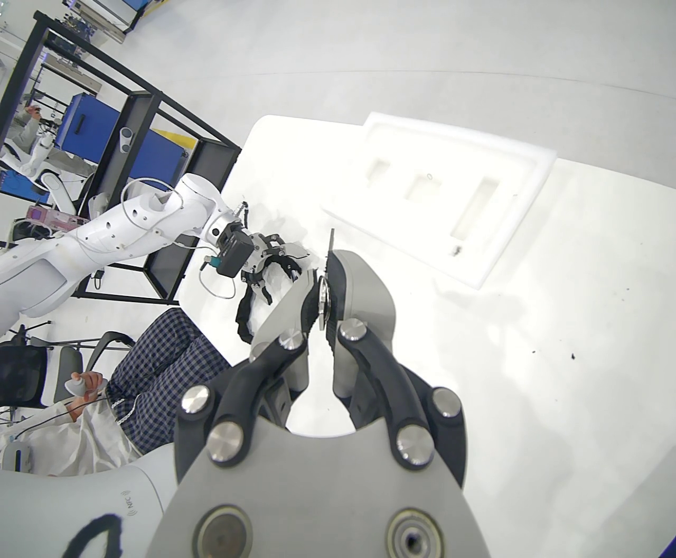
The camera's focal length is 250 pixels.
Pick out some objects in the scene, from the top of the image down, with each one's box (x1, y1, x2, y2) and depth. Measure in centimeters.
- blue box: [55, 93, 185, 184]; 143.9 cm
- white foam tray: [322, 113, 556, 289]; 37.8 cm
- black cloth strap: [236, 255, 302, 345]; 52.0 cm

